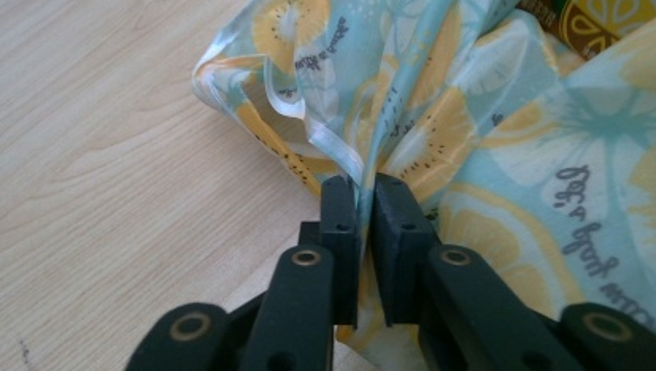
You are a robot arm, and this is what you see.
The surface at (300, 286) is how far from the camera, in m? 0.062 m
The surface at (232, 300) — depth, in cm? 12.8 cm
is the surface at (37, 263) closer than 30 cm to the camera yes
